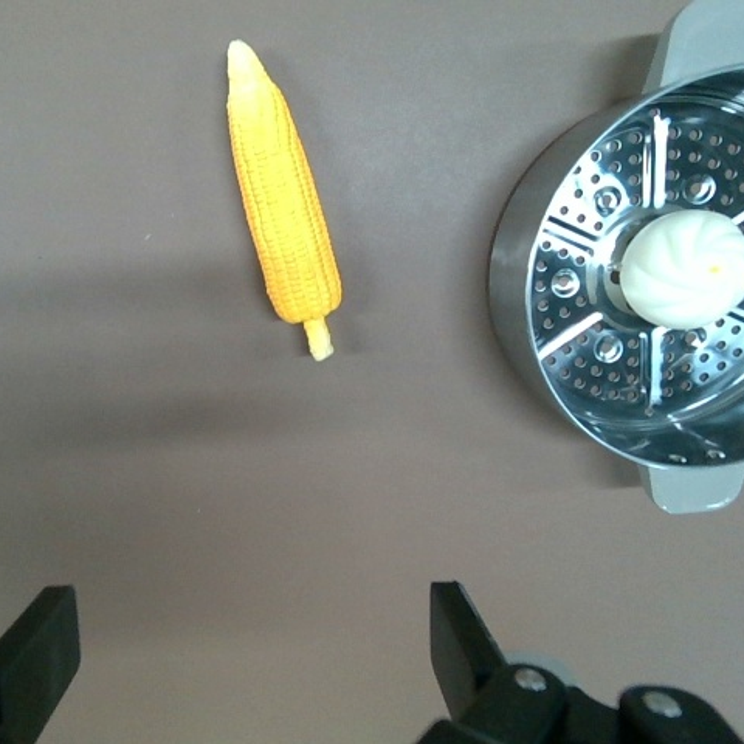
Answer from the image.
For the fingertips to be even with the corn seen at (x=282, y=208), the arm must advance 0.23 meters.
